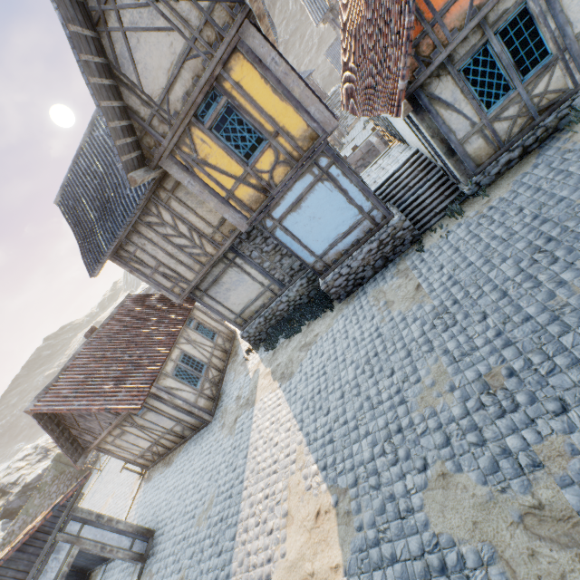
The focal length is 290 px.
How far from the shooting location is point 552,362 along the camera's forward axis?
4.37m

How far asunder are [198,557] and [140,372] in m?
6.76

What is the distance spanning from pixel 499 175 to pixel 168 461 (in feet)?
55.0

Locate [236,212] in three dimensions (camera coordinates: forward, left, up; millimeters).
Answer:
(8734, 1597, 2334)

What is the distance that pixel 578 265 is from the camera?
16.0ft

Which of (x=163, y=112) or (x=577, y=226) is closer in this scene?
(x=577, y=226)

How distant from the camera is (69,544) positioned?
8.90 metres

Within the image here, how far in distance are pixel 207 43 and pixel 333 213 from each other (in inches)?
198

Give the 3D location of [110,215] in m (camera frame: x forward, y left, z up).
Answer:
(9.88, 6.13, 2.55)

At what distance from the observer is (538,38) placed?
6.28 meters

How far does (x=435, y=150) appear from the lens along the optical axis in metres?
7.73

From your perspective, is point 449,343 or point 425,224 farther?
point 425,224

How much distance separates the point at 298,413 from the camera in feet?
27.1

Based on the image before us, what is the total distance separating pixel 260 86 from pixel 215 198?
3.10 metres

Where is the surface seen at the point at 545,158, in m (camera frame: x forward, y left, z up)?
(6.85, -6.03, 3.12)

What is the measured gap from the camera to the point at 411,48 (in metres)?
5.98

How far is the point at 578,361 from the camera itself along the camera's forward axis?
4.14 metres

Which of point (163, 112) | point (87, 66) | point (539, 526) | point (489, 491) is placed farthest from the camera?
point (163, 112)

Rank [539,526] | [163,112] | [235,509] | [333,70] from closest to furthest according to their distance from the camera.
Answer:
1. [539,526]
2. [163,112]
3. [235,509]
4. [333,70]

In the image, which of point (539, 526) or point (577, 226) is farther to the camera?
point (577, 226)

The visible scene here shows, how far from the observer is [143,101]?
7.22 metres

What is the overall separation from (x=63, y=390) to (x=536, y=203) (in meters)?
16.3

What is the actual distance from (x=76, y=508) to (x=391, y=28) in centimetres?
1611
